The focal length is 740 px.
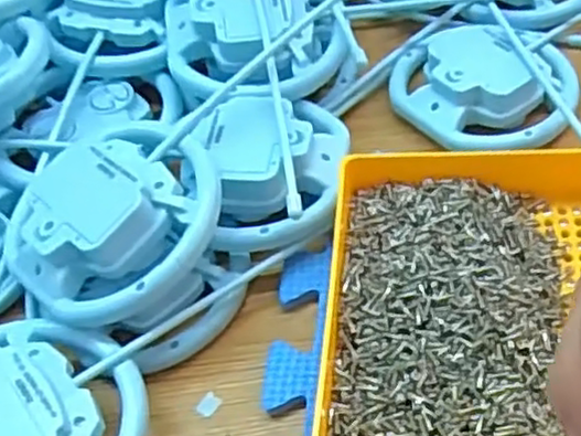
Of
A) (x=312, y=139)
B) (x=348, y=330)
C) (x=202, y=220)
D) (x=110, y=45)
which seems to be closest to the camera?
(x=348, y=330)

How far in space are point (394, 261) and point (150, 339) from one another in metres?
0.114

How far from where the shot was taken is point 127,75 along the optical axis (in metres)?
0.462

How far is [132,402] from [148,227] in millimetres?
76

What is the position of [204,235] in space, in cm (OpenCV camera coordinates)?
(-3.7, 0.8, 33.8)

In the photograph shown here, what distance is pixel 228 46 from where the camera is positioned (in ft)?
1.351

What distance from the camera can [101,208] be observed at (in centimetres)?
33.7

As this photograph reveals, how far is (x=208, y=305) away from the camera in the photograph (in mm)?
355

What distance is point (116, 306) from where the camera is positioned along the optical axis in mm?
328

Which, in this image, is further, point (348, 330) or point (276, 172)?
point (276, 172)

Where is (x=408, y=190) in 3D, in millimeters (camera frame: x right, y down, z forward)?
(56, -13, 351)

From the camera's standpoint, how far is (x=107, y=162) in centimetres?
35.2

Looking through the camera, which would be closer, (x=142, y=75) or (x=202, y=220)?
(x=202, y=220)

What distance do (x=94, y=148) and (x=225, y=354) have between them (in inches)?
4.43

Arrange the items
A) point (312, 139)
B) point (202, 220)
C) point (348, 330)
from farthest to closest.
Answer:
point (312, 139) > point (202, 220) > point (348, 330)

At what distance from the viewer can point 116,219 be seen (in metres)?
0.332

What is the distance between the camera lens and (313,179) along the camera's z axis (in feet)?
1.219

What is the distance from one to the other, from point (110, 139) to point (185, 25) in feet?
0.309

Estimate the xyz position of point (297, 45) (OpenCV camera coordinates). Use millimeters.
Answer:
(5, -93, 417)

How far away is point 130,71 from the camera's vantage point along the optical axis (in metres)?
0.463

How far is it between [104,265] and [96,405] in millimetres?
60

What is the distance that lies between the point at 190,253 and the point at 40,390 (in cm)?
8.1
